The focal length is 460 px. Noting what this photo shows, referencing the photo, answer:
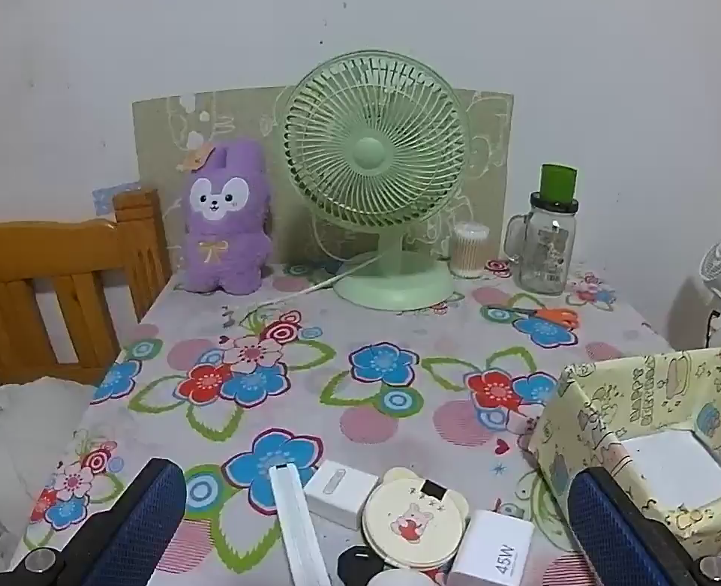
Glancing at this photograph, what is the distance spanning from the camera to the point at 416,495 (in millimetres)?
308

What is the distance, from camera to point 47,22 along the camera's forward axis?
1.755 ft

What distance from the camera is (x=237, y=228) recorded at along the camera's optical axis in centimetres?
62.5

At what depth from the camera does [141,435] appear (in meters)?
0.385

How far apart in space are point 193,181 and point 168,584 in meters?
0.538

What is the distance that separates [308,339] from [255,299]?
0.452ft

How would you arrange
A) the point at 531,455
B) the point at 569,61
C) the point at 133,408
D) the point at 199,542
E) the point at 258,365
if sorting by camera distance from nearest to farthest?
the point at 199,542
the point at 531,455
the point at 133,408
the point at 258,365
the point at 569,61

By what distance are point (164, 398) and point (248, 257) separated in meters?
0.256

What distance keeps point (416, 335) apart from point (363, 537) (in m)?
0.285

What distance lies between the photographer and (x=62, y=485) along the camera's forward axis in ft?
1.046

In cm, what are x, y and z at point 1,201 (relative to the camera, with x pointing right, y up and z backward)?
(-66.6, 18.6, -65.4)

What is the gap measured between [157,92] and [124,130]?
82 millimetres

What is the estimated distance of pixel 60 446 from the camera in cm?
44.1

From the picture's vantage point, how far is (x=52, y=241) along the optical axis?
66.0 centimetres

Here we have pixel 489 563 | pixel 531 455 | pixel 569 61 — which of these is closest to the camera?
pixel 489 563

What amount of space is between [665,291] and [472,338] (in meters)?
0.590

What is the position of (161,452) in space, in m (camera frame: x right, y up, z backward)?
(-0.179, -0.139, -0.367)

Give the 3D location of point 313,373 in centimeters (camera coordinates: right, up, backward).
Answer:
(-5.0, -8.4, -47.9)

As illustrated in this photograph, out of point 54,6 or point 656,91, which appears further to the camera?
point 656,91

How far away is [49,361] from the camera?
767 mm

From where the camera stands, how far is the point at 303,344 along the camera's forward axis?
528mm

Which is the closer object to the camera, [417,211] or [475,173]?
[417,211]
